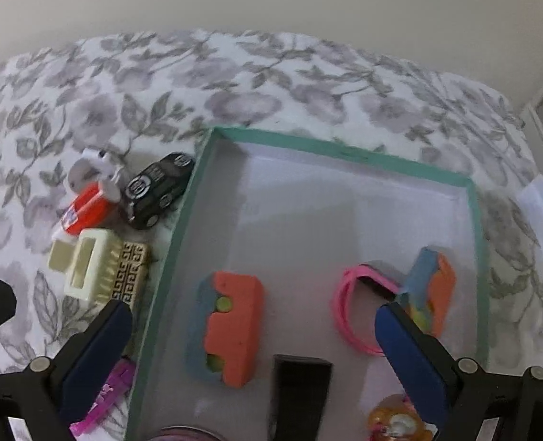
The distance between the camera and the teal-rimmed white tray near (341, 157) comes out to 9.0 in.
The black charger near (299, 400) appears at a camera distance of 5.2 in.
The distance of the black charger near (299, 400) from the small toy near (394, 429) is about 2.6 in.
